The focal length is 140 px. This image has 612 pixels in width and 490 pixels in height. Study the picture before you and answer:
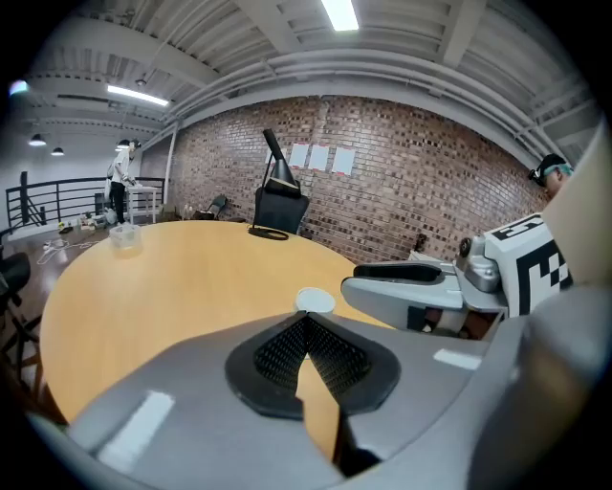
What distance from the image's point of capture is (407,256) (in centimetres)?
141.0

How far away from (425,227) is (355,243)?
80.2 cm

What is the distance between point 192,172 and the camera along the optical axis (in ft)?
8.113

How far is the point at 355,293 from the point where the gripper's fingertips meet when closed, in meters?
0.045

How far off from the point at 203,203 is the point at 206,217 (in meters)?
0.747

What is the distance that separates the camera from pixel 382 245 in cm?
149.5

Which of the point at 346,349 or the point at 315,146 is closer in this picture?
the point at 346,349

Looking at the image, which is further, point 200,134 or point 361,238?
point 200,134

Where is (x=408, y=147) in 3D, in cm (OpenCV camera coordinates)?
(111.5, -102.4, 119.1)

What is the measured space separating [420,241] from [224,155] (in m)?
3.105

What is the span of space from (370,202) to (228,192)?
2152 mm

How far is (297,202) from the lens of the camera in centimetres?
134.1

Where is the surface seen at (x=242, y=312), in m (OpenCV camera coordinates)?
(-0.118, 0.131, 0.242)

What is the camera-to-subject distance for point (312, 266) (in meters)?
0.506

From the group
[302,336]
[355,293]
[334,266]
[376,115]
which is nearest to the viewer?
[302,336]

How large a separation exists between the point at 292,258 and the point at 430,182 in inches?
66.14

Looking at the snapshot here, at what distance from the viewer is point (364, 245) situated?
156.4cm

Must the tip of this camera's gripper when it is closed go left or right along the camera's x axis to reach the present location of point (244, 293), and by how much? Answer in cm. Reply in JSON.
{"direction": "left", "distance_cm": 14.2}

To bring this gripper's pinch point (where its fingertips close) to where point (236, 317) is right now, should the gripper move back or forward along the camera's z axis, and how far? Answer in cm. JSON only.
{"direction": "forward", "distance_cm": 11.7}

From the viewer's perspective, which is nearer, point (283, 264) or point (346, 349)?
point (346, 349)

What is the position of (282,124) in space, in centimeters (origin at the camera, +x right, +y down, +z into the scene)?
(-30.9, -160.7, 163.3)

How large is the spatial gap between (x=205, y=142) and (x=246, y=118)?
1137 mm

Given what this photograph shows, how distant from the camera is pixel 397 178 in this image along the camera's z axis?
4.292ft

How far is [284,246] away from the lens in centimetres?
64.1

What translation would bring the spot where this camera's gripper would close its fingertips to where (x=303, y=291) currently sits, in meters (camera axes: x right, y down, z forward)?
(-0.010, 0.017, 0.091)

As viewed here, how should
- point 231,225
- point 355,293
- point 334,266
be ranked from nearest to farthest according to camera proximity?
point 355,293 < point 334,266 < point 231,225

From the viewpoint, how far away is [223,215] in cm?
229.3
